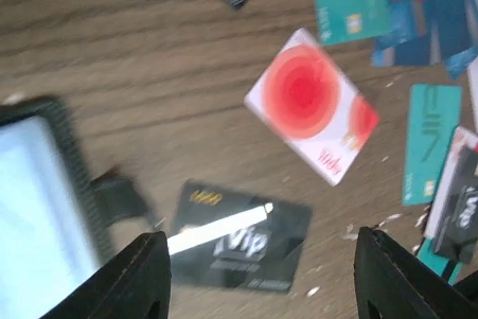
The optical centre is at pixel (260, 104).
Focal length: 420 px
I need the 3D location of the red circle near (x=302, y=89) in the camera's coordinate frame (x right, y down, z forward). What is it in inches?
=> (1.0, -0.3, 9.5)
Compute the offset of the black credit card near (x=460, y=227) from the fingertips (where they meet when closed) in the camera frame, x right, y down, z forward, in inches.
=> (6.1, 2.4, 9.0)
